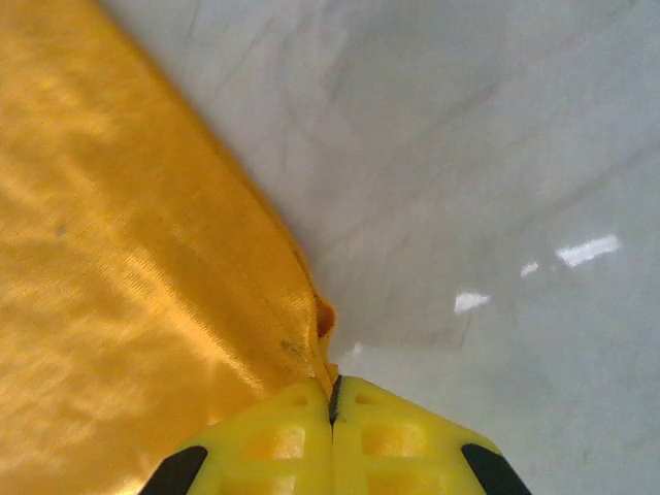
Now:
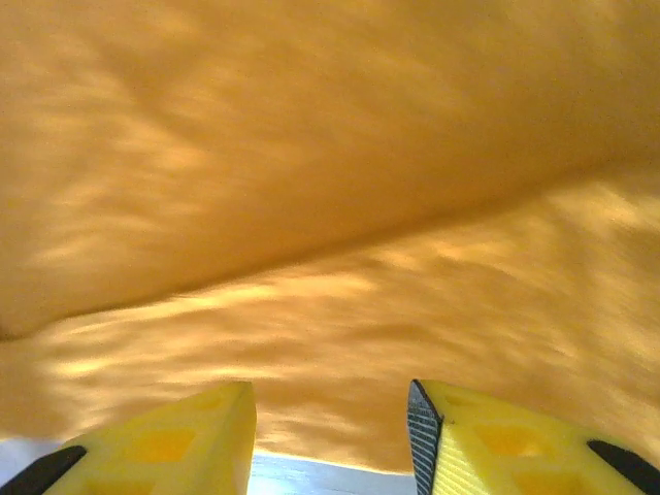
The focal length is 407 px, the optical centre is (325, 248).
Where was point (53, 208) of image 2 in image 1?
out of view
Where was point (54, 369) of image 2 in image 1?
out of view
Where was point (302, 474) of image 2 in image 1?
out of view
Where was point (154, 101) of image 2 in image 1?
out of view
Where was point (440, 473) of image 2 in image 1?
on the gripper
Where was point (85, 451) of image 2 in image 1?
on the gripper
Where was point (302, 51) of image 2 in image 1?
out of view
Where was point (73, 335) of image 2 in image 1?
out of view
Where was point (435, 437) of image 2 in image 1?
on the gripper
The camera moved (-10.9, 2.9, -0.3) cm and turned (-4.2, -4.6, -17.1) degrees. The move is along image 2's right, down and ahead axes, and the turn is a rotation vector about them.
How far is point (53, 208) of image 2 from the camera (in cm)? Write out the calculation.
In image 1: out of view, so can't triangulate
Estimated depth ≈ 22.1 cm
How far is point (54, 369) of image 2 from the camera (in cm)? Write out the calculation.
In image 1: out of view, so can't triangulate
Estimated depth ≈ 29.3 cm
